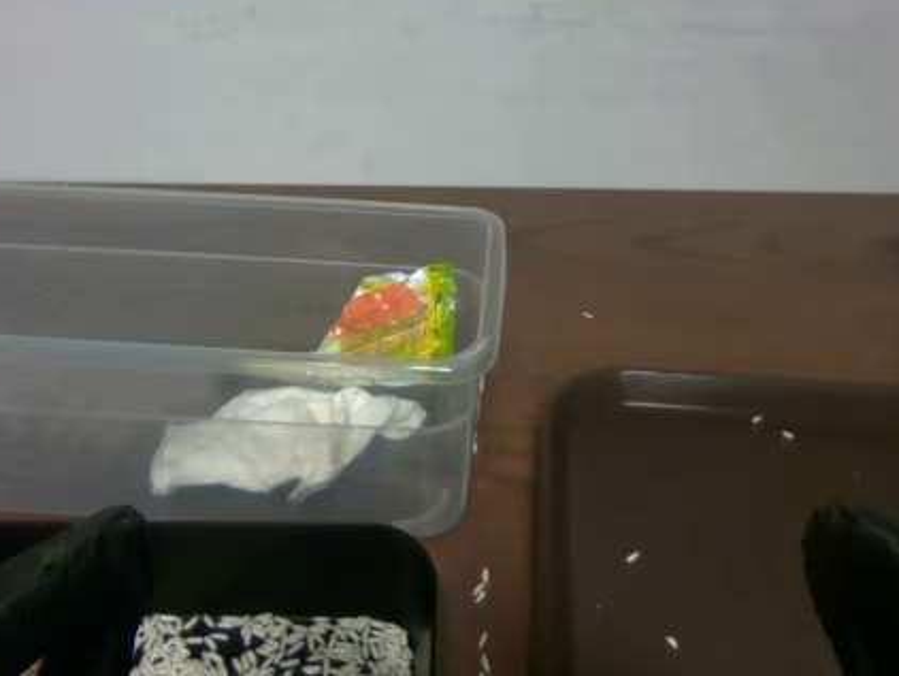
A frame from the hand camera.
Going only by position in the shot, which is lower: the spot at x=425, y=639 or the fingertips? the spot at x=425, y=639
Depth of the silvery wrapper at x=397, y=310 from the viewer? ~0.324 m
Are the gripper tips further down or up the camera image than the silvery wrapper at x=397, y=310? down
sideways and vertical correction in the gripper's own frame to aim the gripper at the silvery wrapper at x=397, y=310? 0.040 m left, then 0.078 m down
